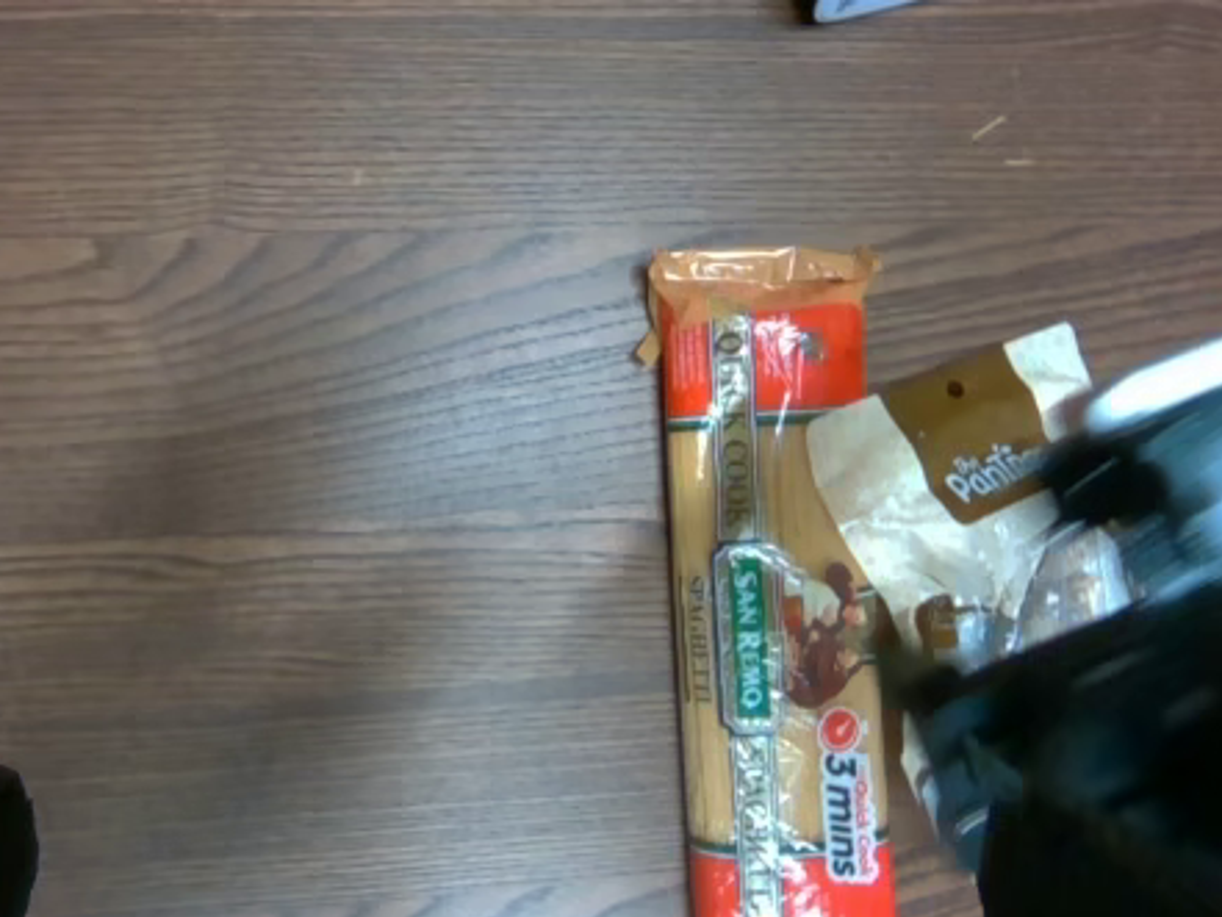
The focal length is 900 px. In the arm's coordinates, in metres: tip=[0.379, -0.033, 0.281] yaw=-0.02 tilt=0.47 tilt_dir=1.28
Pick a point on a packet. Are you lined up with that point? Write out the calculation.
Packet: at (757, 319)
Going straight down, the gripper lands at: (401, 574)
Offset right in the image: about 0.143 m
Offset up in the image: about 0.108 m
Image right, in the arm's axes = (cos(yaw), sin(yaw)) = (cos(-0.02), sin(-0.02)) = (1.000, -0.020)
Image up, in the arm's axes = (-sin(yaw), cos(yaw)) = (0.020, 1.000)
Move = offset right * image right + offset up * image up = 0.143 * (1.000, -0.020) + 0.108 * (0.020, 1.000) = (0.145, 0.105) m
Target = tip + move = (0.379, -0.033) + (0.145, 0.105) = (0.524, 0.072) m
Length of the move = sqrt(0.145^2 + 0.105^2) = 0.179 m
Lined up (within 0.02 m)? 0.179 >= 0.02, so no
